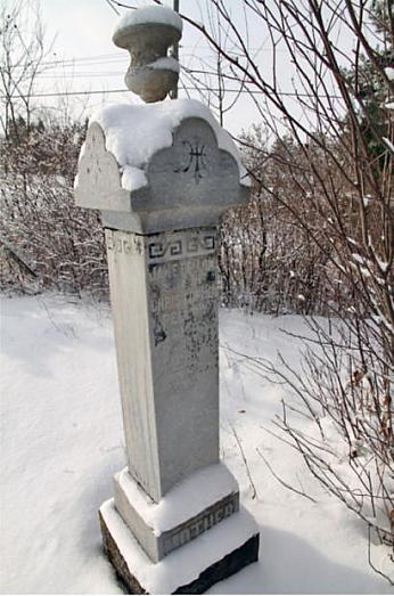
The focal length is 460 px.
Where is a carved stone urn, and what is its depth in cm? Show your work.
Position in the image: (149, 50)
Edges: (148, 7), (152, 101)
Size in pixels = sqrt((152 - 148)^2 + (101 - 7)^2) = 94 px
Real size: about 28.1 cm
Distance = focal length * real size / size in pixels = 460 * 28.1 / 94 = 137.5 cm
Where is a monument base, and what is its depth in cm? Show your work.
Position in the image: (183, 560)
Edges: (108, 557), (257, 553)
Size in pixels = sqrt((257 - 108)^2 + (557 - 553)^2) = 149 px
Real size: about 52.5 cm
Distance = focal length * real size / size in pixels = 460 * 52.5 / 149 = 162.1 cm
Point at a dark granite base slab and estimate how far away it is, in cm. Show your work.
Position in the image: (196, 584)
Edges: (111, 562), (255, 561)
Size in pixels = sqrt((255 - 111)^2 + (562 - 561)^2) = 144 px
Real size: about 52.0 cm
Distance = focal length * real size / size in pixels = 460 * 52.0 / 144 = 166.1 cm
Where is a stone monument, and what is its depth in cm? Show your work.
Position in the image: (166, 321)
Edges: (153, 7), (180, 590)
Size in pixels = sqrt((180 - 153)^2 + (590 - 7)^2) = 584 px
Real size: about 193.2 cm
Distance = focal length * real size / size in pixels = 460 * 193.2 / 584 = 152.2 cm
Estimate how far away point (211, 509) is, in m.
1.643
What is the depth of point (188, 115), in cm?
128.7
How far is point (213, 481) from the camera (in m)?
1.694
